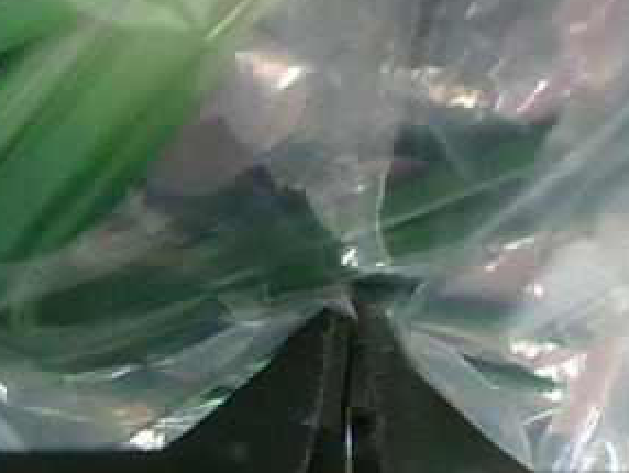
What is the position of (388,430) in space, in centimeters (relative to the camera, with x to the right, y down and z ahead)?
(0.7, 1.9, 8.7)

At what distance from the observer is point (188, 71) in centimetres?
10.4

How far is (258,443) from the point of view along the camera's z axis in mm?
83

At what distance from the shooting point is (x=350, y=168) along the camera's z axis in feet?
0.404

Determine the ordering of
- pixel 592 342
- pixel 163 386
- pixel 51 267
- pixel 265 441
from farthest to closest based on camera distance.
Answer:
pixel 592 342
pixel 163 386
pixel 51 267
pixel 265 441

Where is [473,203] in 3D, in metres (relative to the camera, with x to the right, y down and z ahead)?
(0.025, -0.005, 0.131)

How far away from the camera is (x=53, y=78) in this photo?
0.100m

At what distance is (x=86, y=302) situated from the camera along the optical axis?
12.2 centimetres

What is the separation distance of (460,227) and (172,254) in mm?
45

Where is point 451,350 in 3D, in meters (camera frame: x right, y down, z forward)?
(0.024, 0.020, 0.149)

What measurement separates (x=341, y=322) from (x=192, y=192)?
29 mm

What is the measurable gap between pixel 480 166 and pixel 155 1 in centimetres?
5.5

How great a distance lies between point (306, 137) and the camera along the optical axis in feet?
0.391

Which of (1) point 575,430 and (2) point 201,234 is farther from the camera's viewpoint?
(1) point 575,430

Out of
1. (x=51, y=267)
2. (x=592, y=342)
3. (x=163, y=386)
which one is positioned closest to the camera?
(x=51, y=267)

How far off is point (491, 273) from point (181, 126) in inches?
2.43

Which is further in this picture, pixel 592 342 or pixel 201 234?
pixel 592 342

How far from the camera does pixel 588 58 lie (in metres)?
0.124

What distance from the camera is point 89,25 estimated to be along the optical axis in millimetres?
98

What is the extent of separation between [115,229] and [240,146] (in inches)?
0.80

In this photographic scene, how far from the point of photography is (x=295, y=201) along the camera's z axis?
12.3 centimetres

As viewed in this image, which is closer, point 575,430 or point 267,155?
point 267,155
